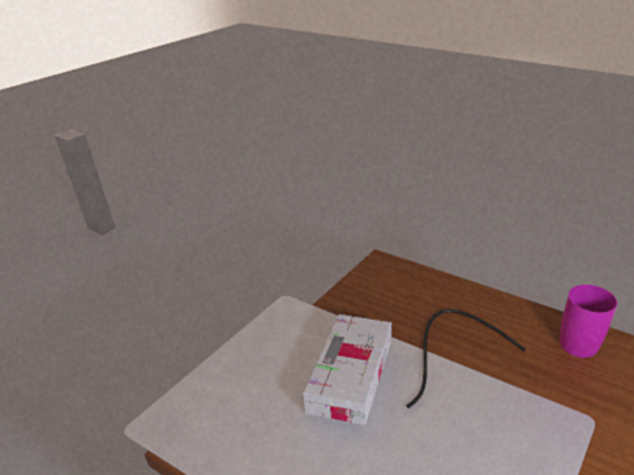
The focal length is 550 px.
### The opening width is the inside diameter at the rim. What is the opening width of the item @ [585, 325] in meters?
approx. 0.067m

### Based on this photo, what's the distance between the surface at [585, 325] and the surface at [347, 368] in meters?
approx. 0.360m

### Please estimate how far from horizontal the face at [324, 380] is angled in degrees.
approx. 0°

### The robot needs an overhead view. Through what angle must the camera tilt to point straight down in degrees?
approx. 58°

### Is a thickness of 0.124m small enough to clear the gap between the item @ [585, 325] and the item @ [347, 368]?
yes

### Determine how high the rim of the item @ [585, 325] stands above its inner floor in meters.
approx. 0.091m

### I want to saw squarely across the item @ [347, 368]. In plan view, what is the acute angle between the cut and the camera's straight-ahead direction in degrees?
approx. 72°

